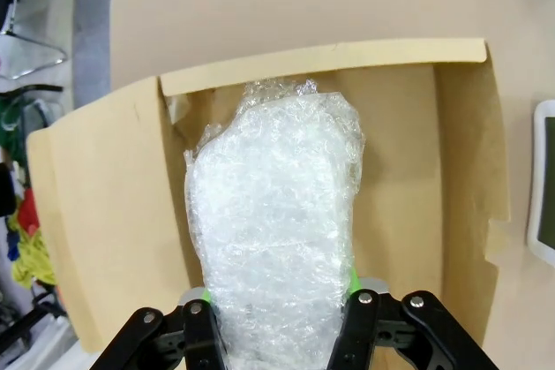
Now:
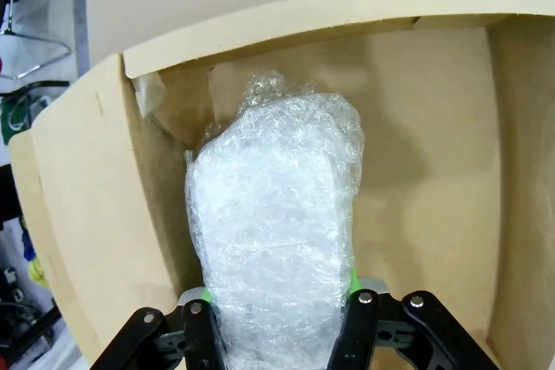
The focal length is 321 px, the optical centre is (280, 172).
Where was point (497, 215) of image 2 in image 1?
[438, 216]
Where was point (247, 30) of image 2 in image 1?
[248, 71]
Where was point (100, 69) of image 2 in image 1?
[138, 86]
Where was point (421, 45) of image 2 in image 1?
[377, 80]
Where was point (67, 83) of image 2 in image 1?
[61, 88]
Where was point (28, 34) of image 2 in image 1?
[26, 37]
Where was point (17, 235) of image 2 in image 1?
[1, 235]
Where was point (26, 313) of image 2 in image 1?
[5, 314]
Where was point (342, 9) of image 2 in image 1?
[310, 61]
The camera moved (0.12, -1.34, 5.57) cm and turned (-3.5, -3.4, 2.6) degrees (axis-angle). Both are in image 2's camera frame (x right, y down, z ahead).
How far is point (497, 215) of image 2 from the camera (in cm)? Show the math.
Same point in image 1: (438, 216)
Lens distortion: too large to triangulate
Depth ≈ 17.8 cm
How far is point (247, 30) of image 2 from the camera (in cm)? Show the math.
Same point in image 1: (248, 71)
Lens distortion: too large to triangulate
Depth ≈ 9.7 cm
